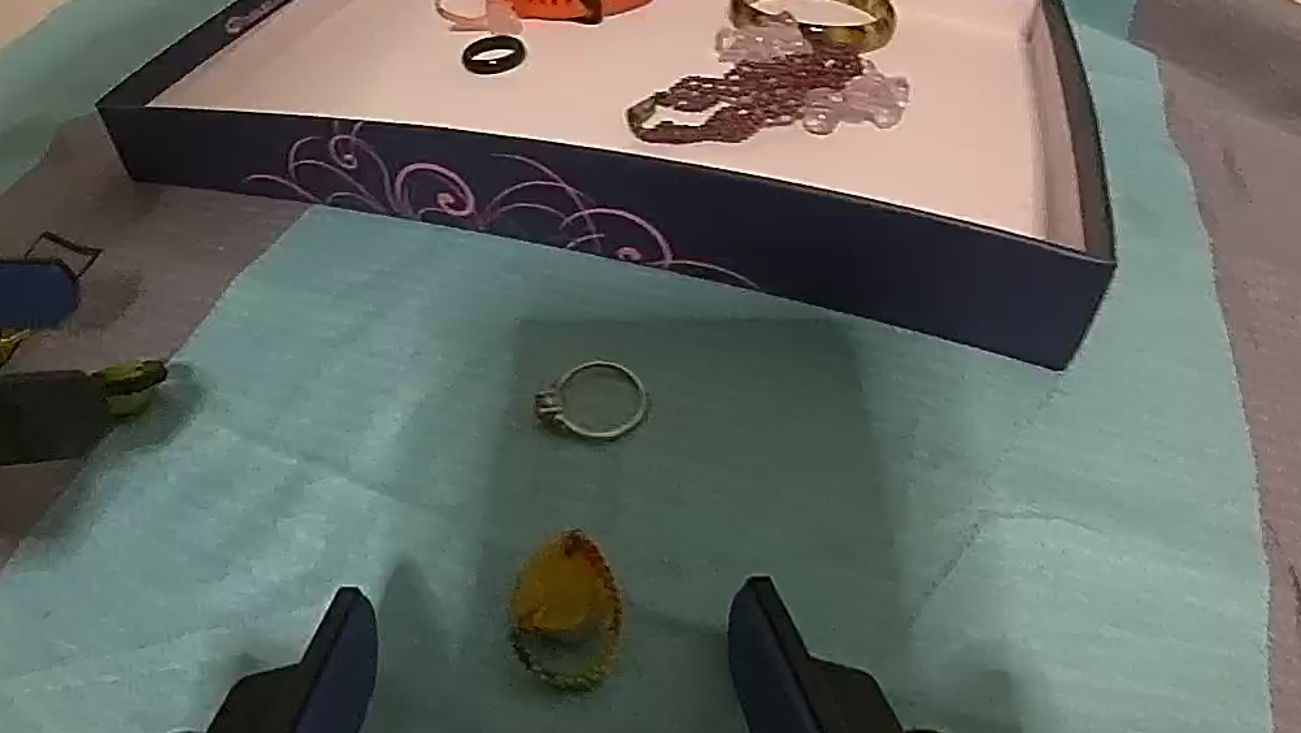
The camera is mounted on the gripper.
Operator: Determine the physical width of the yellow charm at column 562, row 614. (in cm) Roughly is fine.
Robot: ~2 centimeters
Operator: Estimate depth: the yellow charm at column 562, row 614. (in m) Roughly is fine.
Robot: ~0.12 meters
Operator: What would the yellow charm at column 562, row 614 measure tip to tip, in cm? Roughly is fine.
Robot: ~3 centimeters
